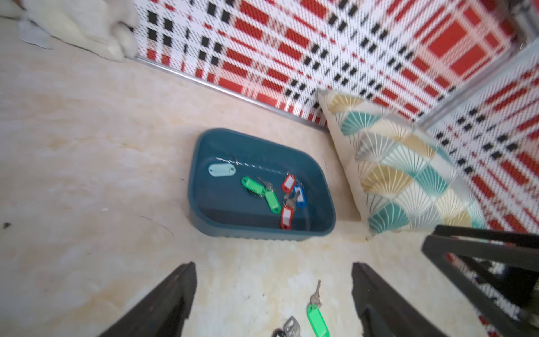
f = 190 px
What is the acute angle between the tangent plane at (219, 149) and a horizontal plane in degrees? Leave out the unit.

81

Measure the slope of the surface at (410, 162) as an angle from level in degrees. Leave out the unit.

19

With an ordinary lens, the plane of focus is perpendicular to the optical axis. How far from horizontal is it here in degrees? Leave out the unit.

46

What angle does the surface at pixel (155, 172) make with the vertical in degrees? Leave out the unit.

90

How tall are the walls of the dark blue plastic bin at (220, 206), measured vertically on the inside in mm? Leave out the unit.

64

